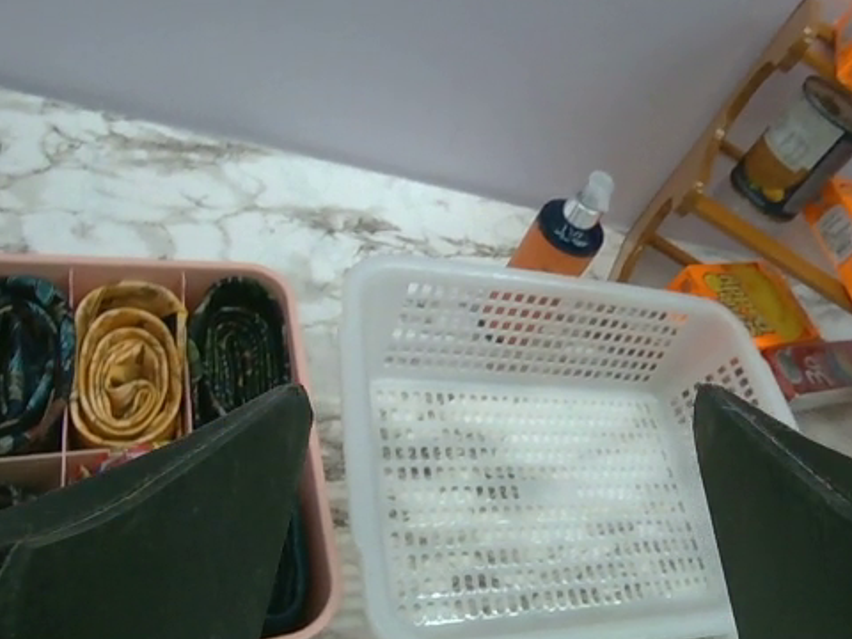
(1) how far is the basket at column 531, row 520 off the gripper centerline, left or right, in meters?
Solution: 0.010 m to the right
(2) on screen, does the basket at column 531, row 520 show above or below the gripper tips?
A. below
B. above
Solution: A.
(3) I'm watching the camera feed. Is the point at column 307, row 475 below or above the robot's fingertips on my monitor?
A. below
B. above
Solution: A.
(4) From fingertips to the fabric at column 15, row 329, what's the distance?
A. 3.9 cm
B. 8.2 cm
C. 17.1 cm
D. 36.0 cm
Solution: D.
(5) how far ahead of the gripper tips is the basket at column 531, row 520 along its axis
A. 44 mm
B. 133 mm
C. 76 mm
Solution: B.
